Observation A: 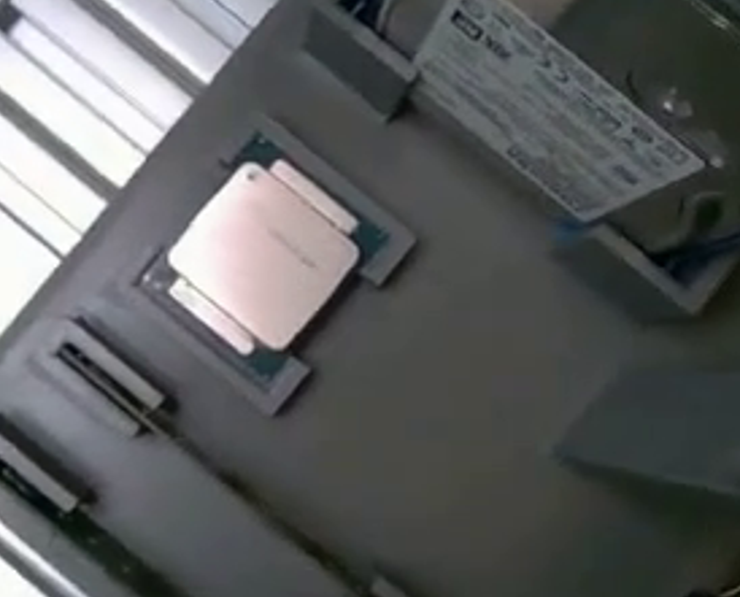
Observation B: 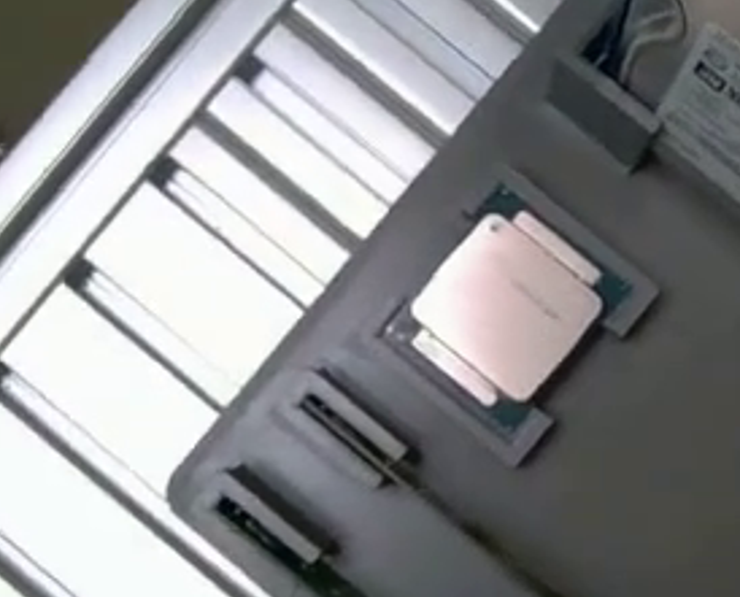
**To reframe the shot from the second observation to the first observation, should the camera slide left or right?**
right

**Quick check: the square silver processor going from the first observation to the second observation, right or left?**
right

